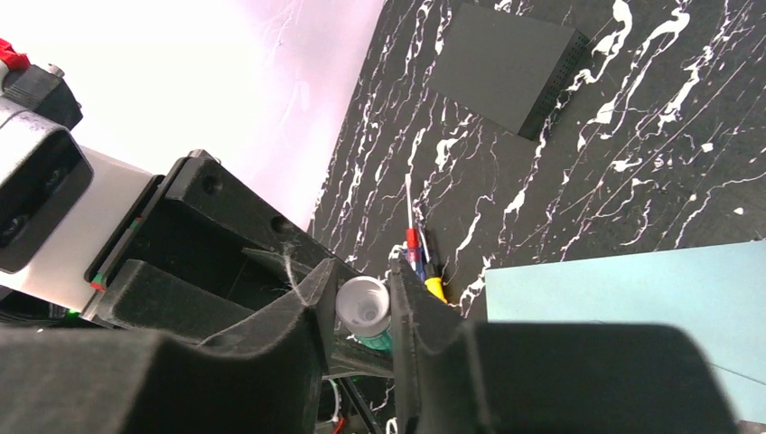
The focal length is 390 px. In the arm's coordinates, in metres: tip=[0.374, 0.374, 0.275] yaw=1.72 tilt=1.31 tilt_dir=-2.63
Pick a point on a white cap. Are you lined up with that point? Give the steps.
White cap: at (362, 300)
Going straight down, the gripper lands at: (634, 290)
Offset right in the image ≈ 0.003 m
Offset up in the image ≈ -0.013 m
Image right, in the arm's axes = (cos(yaw), sin(yaw)) = (cos(1.72), sin(1.72)) = (-0.149, 0.989)
Image up, in the arm's axes = (-sin(yaw), cos(yaw)) = (-0.989, -0.149)
Move = offset right * image right + offset up * image up = 0.003 * (-0.149, 0.989) + (-0.013) * (-0.989, -0.149) = (0.012, 0.005) m
Goal = tip + move = (0.374, 0.374) + (0.012, 0.005) = (0.386, 0.379) m
Length of the move = sqrt(0.012^2 + 0.005^2) = 0.013 m
Lined up (within 0.02 m)? 0.013 < 0.02, so yes
